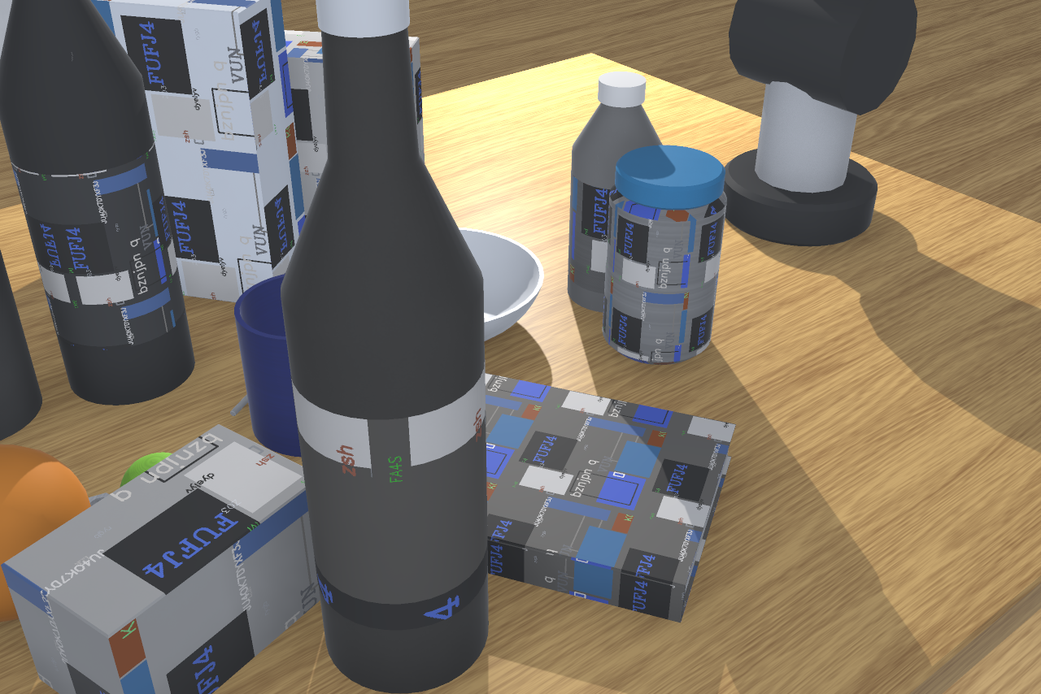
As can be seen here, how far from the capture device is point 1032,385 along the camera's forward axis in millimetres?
689

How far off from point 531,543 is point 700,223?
226 mm

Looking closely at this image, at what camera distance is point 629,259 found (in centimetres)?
66.8

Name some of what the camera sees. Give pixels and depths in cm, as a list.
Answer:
- jar (663,253): 65.6 cm

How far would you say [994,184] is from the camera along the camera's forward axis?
3.169 metres

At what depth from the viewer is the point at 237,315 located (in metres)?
0.603

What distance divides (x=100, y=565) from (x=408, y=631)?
0.129 m

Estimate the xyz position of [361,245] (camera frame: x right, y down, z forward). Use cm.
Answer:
(-5.5, -3.5, 38.1)

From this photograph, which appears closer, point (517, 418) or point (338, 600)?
point (338, 600)

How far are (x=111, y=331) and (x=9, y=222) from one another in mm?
298

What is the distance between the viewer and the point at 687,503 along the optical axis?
0.558 metres

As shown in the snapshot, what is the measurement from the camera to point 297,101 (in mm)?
756

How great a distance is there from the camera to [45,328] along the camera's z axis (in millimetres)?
739

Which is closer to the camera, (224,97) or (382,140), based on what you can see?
(382,140)

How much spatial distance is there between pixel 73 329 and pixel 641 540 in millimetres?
349

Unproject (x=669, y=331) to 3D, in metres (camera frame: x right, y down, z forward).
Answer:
(0.092, -0.009, 0.686)

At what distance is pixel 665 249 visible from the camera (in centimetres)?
65.5

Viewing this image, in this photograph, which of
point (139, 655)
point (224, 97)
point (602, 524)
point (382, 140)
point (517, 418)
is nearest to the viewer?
point (382, 140)
